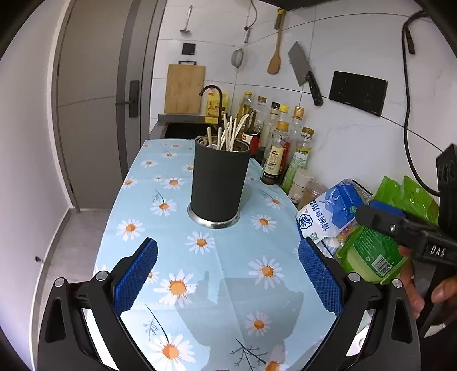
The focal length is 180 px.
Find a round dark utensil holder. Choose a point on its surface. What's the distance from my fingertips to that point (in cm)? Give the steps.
Where the fingertips would meet: pixel (229, 236), depth ≈ 13.1 cm
Round dark utensil holder: pixel (219, 171), depth ≈ 30.0 cm
Forward = object depth − fingertip depth = 30.0 − 13.1 = 16.9 cm
Right of the fingertips ≈ -1.6 cm
Down from the fingertips ≈ -6.7 cm
Distance = √(forward² + right² + down²) = √(16.9² + (-1.6)² + (-6.7)²) = 18.2 cm
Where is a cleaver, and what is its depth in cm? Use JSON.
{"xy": [297, 58], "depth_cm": 46.1}
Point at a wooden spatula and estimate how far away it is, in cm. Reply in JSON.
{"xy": [275, 63], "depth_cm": 60.1}
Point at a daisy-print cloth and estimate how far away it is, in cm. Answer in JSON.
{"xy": [227, 298], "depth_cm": 23.5}
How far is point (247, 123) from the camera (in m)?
0.67
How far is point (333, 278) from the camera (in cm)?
6.8
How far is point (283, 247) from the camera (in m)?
0.34
